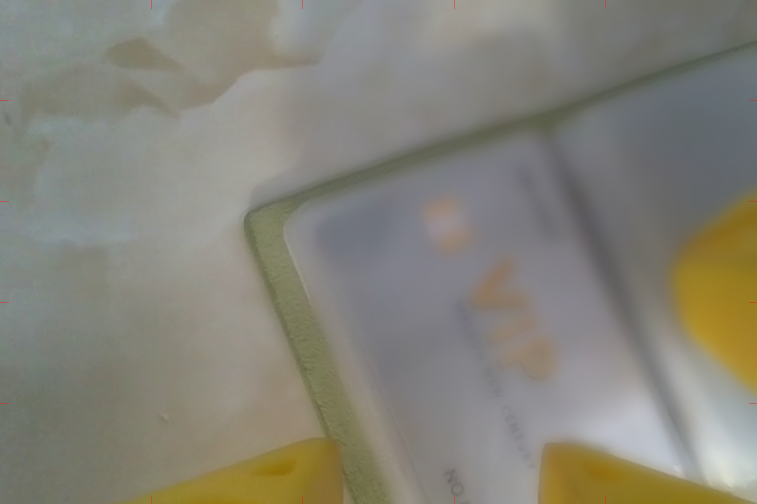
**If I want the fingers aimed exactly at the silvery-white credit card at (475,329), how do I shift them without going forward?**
Just 0.8 centimeters right and 0.2 centimeters up.

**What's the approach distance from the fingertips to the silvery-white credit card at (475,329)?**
That'd be 3.9 centimeters.

